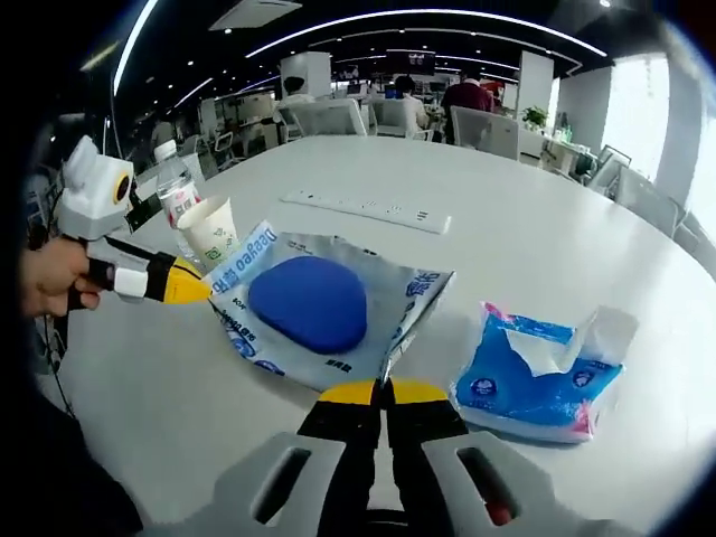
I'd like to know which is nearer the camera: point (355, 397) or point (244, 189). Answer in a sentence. The nearer one is point (355, 397).
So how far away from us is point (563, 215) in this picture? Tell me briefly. Looks like 0.387 m.
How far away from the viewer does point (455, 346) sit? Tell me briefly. Somewhere near 0.191 m.
